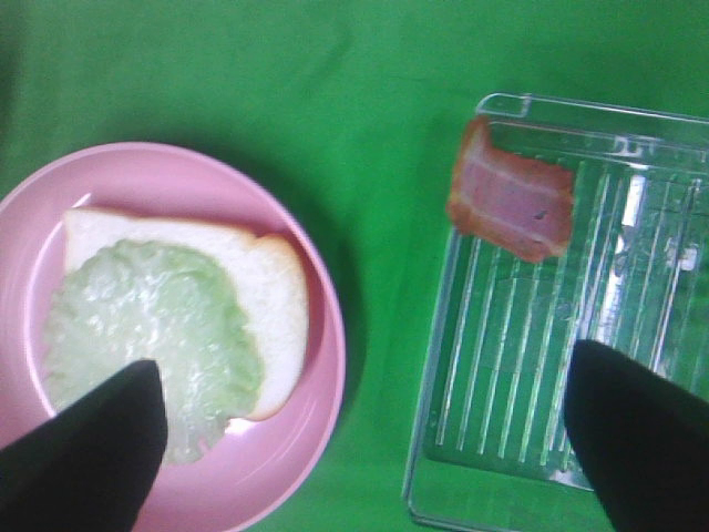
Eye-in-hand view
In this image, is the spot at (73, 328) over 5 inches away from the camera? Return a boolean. True
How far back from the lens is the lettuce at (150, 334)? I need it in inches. 11.2 inches.
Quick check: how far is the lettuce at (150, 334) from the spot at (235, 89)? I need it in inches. 5.4 inches.
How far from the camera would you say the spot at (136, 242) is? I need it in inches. 11.2 inches.
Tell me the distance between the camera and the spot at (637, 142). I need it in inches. 11.2 inches.
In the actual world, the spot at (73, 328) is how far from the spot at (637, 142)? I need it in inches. 11.9 inches.
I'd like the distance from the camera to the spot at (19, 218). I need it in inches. 11.6 inches.
